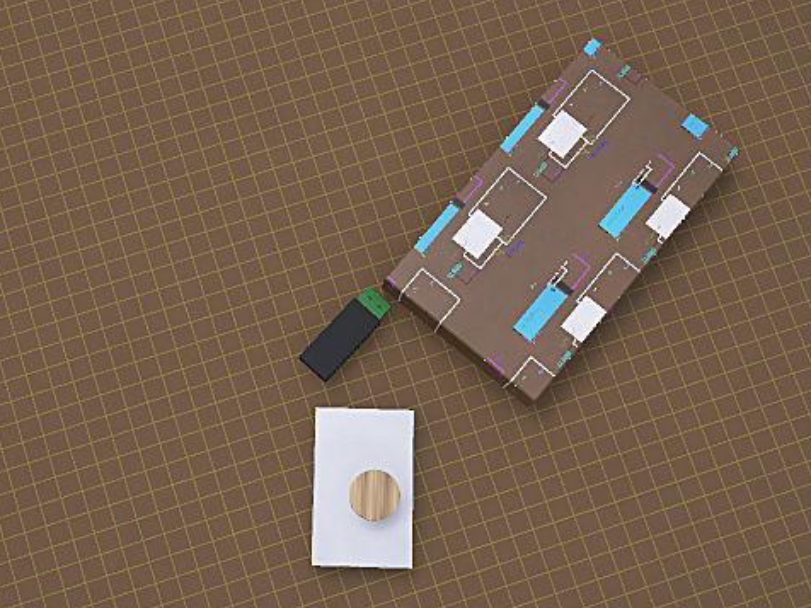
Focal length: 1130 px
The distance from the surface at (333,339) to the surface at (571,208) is 126 millimeters.
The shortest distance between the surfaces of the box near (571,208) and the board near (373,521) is 37 millimeters.
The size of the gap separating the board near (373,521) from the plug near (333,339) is 13 millimeters.
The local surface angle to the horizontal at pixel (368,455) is 0°.
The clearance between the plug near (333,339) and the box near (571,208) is 4 millimeters.
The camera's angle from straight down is 14°.
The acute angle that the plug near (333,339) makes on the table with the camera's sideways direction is 48°.
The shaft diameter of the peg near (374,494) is 22 millimeters.
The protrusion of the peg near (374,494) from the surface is 9 millimeters.
